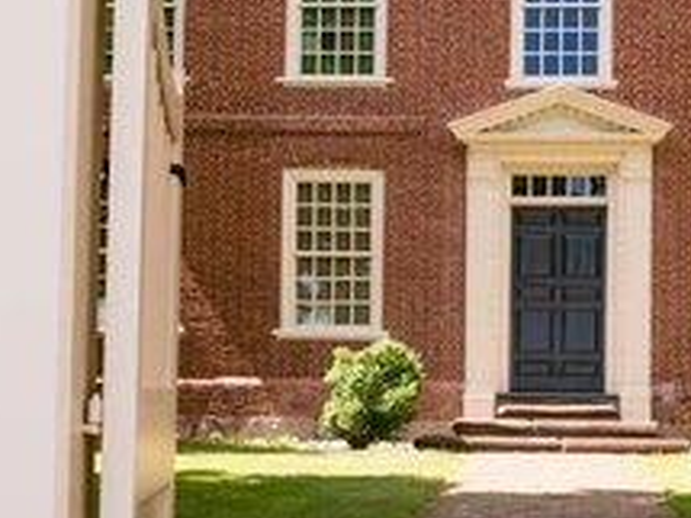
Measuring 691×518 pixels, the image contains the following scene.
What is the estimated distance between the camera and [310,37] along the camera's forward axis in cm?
1888

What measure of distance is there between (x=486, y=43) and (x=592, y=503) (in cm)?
824

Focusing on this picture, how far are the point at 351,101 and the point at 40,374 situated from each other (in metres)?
15.4

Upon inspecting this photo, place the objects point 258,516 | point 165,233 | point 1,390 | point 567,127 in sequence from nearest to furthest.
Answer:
point 1,390 < point 165,233 < point 258,516 < point 567,127

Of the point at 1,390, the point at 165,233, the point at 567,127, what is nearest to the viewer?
the point at 1,390

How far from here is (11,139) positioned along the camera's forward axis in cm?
351

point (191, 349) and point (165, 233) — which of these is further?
point (191, 349)

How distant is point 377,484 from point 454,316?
5.64 m

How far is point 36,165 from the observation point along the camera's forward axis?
11.5ft

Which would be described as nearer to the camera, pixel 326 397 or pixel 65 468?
pixel 65 468

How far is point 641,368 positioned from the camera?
17820 mm

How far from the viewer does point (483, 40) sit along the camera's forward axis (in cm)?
1839

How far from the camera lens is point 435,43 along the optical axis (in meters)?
18.5

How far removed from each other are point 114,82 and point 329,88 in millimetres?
15075

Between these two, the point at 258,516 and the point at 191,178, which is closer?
the point at 258,516

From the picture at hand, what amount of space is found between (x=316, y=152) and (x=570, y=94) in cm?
318

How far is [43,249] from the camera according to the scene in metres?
3.51

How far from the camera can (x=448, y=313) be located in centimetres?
1828

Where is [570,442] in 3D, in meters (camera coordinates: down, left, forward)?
(2.10, -2.58, 17.33)

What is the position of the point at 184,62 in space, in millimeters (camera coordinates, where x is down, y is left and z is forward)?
(-2385, 1929, 18753)

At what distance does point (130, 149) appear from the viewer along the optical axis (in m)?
3.72

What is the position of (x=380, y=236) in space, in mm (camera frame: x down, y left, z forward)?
(-275, -437, 18502)

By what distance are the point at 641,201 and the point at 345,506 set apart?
326 inches
